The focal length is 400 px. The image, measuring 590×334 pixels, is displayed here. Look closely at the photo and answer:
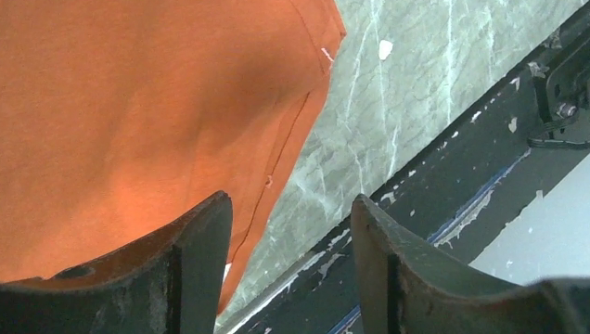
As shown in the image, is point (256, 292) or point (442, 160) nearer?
point (256, 292)

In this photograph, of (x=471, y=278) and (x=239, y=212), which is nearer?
(x=471, y=278)

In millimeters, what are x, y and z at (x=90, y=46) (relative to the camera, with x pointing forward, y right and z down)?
(148, -76, -45)

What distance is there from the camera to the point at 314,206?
0.748 ft

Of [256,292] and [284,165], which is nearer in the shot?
[284,165]

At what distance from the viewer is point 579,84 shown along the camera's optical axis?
11.27 inches

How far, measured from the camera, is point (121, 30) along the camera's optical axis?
15.0cm

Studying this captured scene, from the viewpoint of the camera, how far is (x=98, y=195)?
172mm

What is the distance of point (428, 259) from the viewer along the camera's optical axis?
8.5cm

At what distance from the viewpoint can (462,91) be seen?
24.9cm

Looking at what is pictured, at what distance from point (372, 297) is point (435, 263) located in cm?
2.6

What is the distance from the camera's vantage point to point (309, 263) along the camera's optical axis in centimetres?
24.2

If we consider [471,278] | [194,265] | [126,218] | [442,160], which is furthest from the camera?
[442,160]

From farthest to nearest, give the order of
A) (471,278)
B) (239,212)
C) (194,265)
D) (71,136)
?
1. (239,212)
2. (71,136)
3. (194,265)
4. (471,278)

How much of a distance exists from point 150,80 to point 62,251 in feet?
0.27

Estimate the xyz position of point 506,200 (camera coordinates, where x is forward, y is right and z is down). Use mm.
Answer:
(307, 165, 26)

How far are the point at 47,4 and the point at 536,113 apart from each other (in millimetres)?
308

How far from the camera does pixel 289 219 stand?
22.3 centimetres

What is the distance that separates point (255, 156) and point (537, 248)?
0.981 feet

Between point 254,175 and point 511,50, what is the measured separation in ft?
0.62

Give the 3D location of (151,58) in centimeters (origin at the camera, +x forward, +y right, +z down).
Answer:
(15.9, -5.7, -4.3)

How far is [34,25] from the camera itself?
139mm

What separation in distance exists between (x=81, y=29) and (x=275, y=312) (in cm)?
18.1
